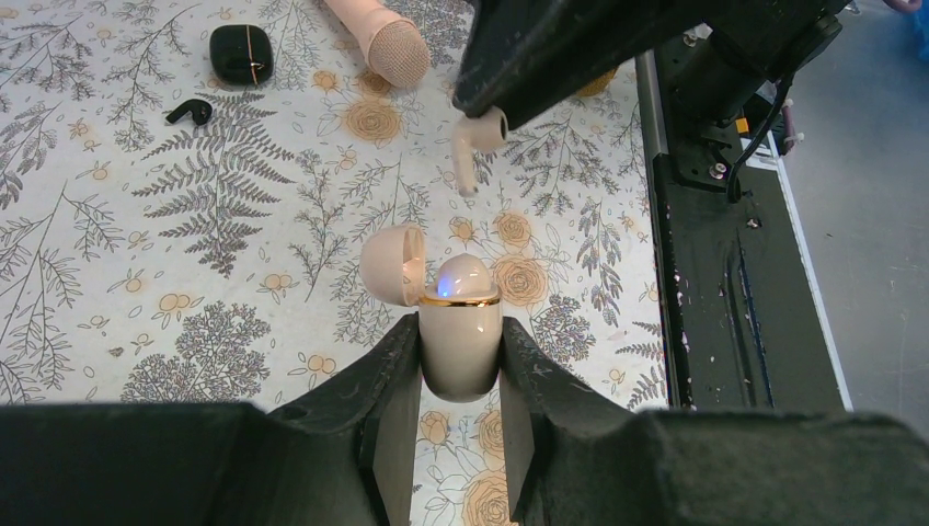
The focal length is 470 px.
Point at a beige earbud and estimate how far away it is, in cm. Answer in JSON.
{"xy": [479, 134], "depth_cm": 14.9}
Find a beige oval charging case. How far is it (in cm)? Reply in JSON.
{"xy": [459, 301], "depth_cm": 11.6}
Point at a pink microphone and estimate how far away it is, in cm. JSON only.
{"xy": [391, 43], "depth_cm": 36.2}
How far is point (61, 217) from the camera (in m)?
0.293
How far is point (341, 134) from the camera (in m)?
0.362
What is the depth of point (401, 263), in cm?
11.9
